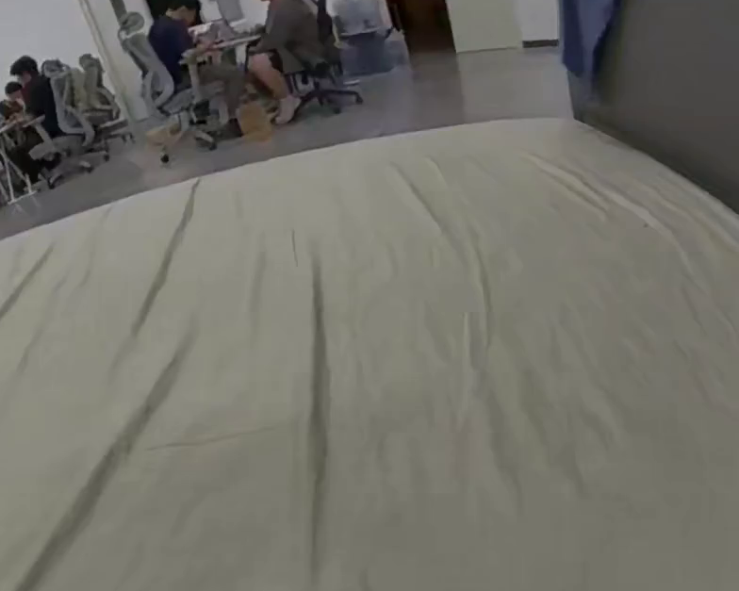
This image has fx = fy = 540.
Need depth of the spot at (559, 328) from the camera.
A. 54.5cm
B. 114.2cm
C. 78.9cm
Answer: A.
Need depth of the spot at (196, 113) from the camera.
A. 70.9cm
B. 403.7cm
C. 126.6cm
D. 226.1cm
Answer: B.
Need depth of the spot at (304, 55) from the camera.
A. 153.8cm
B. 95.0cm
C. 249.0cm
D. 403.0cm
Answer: D.
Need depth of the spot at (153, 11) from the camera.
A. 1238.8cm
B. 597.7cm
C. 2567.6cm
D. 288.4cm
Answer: B.
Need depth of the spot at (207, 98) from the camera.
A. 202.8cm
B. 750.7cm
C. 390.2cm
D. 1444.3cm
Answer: C.
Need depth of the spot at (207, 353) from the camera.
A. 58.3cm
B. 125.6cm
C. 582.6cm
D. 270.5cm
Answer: A.
